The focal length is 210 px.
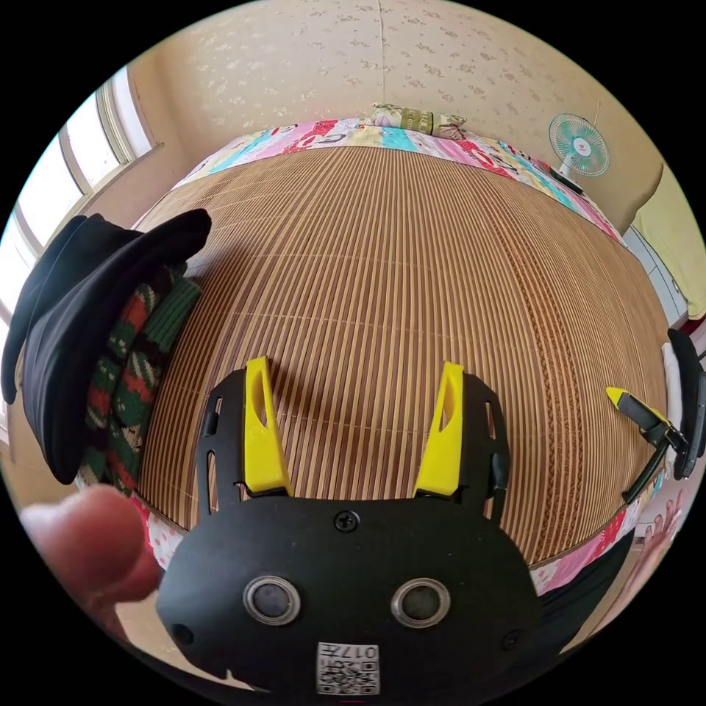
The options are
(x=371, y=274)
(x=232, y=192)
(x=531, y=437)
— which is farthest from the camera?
(x=232, y=192)

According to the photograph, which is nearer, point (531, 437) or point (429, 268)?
point (531, 437)

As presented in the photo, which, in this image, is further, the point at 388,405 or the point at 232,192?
the point at 232,192

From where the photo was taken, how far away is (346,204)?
11.94 inches

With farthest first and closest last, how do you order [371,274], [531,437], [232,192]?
[232,192] > [371,274] > [531,437]

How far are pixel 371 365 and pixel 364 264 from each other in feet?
0.442

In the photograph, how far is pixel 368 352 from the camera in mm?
198

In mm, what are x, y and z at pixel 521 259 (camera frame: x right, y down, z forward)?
(273, -167, 252)

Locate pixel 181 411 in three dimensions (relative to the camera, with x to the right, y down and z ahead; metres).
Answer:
(-0.193, 0.056, 0.175)

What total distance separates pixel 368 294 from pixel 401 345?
0.071m

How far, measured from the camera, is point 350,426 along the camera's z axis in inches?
6.69

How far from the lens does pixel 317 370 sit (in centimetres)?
19.0

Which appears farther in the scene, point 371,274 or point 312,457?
point 371,274

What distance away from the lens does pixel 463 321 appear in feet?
0.686

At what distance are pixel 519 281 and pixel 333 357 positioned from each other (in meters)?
0.286

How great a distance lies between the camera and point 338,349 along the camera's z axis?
200mm

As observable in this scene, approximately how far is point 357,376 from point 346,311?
73mm

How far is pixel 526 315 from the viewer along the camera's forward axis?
211mm

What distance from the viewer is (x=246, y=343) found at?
204mm

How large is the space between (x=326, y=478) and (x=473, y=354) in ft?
0.596

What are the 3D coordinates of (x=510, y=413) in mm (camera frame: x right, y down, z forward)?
(151, 52, 166)

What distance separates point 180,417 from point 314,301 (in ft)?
0.659

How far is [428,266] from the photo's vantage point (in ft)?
0.787
